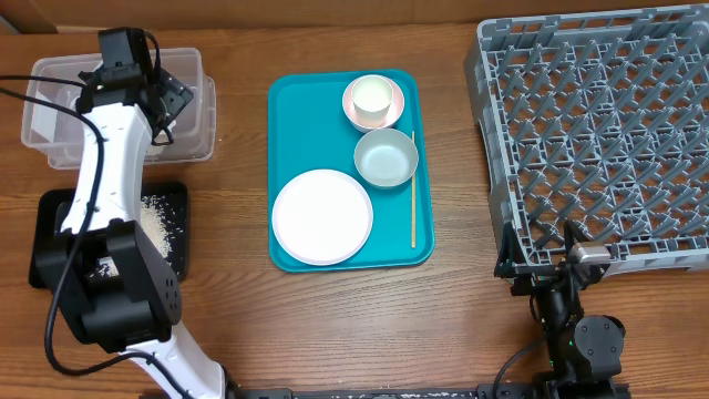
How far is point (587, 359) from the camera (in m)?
0.588
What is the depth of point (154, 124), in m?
0.625
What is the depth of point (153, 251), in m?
0.490
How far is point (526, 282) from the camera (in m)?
0.683
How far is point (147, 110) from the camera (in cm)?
61.0
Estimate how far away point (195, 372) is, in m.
0.610
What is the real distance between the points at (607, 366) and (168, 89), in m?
0.703
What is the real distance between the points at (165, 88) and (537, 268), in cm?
60.4
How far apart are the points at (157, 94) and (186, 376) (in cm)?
34.9
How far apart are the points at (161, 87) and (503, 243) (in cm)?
56.5
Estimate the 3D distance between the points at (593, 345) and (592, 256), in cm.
15.8
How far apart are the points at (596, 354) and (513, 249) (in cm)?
17.2
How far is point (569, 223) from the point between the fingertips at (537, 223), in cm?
4.7
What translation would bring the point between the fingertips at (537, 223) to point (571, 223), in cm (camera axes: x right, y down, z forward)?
4.7, 0.0, -0.5
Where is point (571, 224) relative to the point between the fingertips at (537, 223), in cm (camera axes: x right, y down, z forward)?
4.7, 0.1, -0.5
